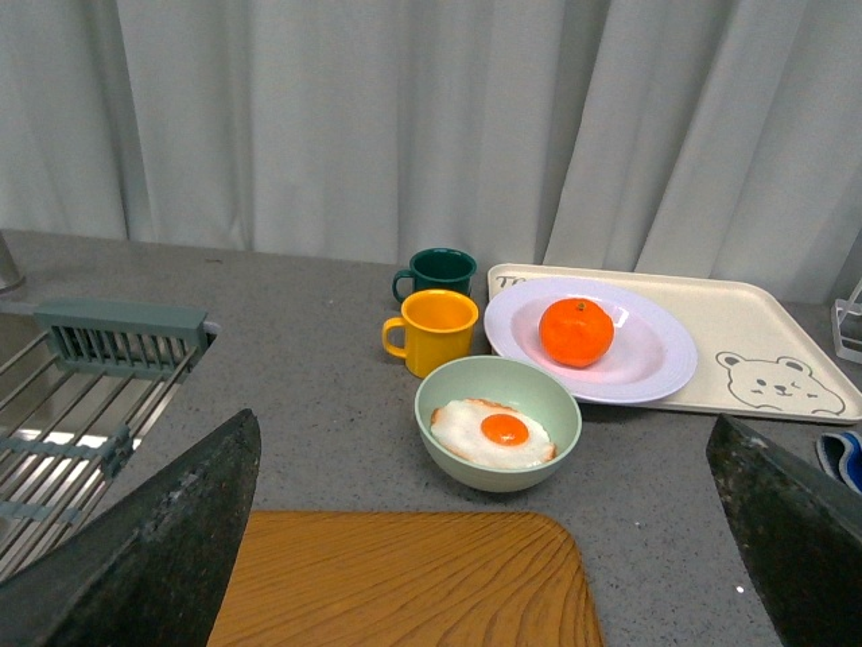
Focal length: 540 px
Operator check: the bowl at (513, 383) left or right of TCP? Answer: right
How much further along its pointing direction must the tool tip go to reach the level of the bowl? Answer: 32.3 cm
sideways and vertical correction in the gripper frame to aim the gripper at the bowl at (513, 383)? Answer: right: 6.7 cm / down: 22.0 cm
